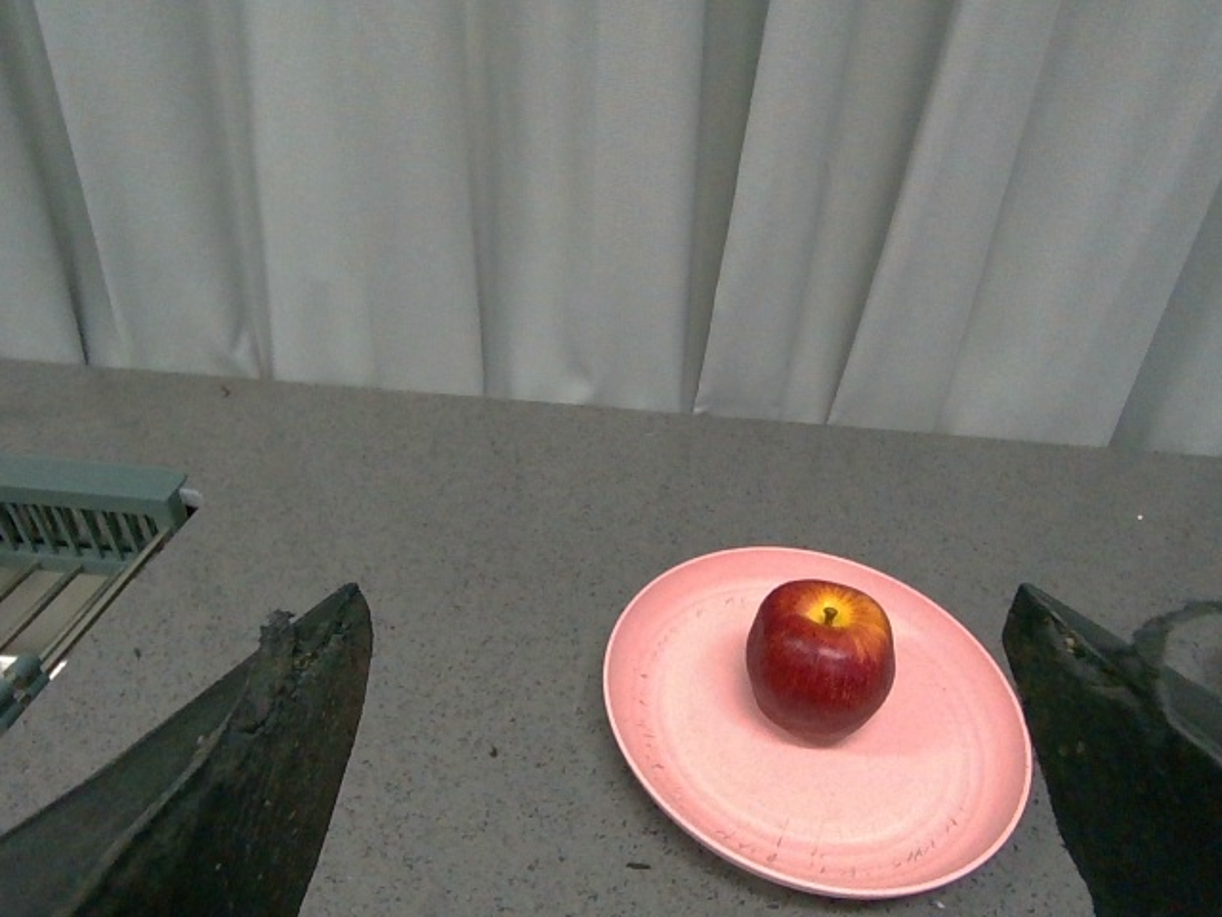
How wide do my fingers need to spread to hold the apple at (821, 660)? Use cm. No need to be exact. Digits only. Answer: 7
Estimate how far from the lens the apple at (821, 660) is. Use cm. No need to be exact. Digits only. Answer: 37
